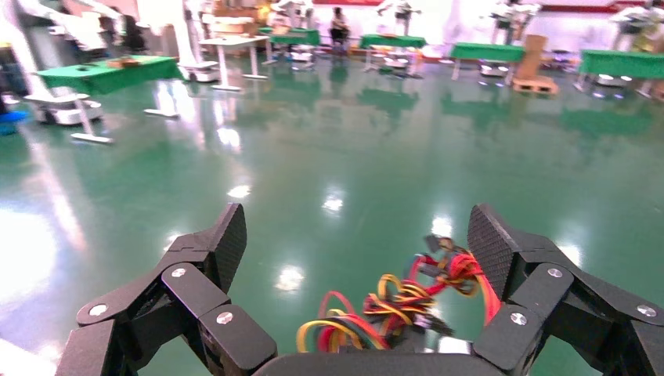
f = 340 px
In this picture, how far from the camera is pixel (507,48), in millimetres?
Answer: 4395 millimetres.
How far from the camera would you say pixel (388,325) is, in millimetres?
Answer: 342 millimetres.
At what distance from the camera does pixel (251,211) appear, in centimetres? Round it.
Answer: 214 centimetres.
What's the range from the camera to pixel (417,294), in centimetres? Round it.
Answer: 36 centimetres.
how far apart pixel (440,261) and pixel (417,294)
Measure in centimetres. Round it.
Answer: 5 centimetres.
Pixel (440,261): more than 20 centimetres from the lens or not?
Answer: Yes.
